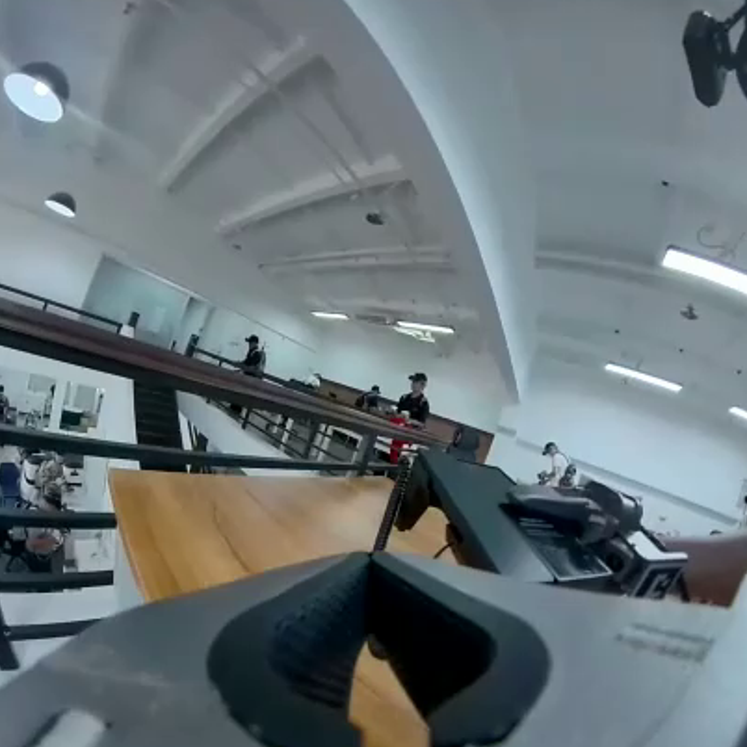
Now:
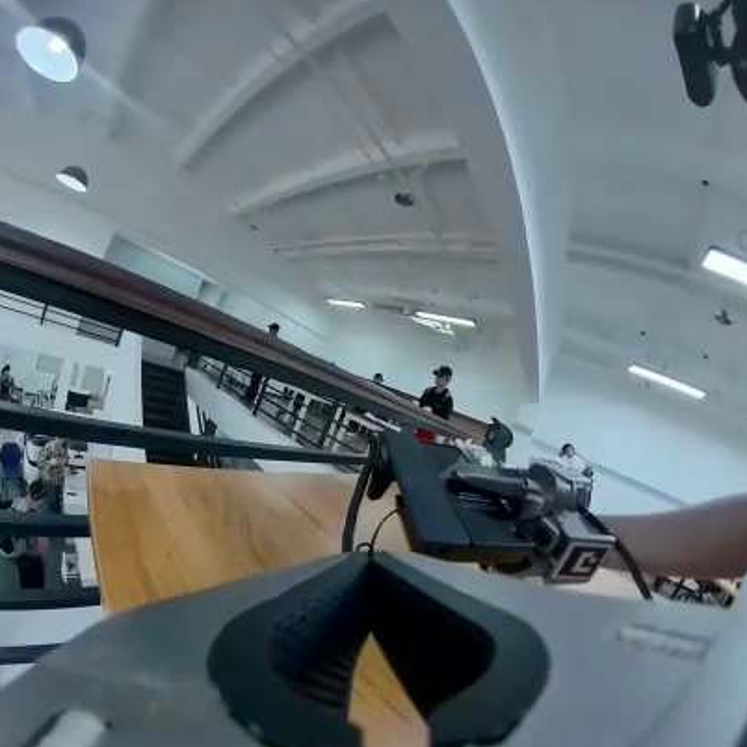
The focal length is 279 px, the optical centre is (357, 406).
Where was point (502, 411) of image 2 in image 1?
[485, 414]
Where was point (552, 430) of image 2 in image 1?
[534, 429]
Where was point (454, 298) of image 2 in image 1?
[432, 307]
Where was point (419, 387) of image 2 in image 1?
[396, 393]
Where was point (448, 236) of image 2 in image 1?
[422, 249]
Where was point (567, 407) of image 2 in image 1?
[547, 407]
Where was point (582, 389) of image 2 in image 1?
[562, 388]
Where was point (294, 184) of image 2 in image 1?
[274, 205]
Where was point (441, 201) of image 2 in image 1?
[412, 217]
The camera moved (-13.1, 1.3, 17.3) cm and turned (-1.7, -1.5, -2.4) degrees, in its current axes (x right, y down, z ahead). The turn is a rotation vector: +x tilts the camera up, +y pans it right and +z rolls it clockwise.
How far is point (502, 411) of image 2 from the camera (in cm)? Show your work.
Same point in image 1: (485, 414)
Lens distortion: too large to triangulate
Depth ≈ 526.9 cm
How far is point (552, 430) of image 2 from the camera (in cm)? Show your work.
Same point in image 1: (534, 429)
Lens distortion: too large to triangulate
Depth ≈ 475.8 cm
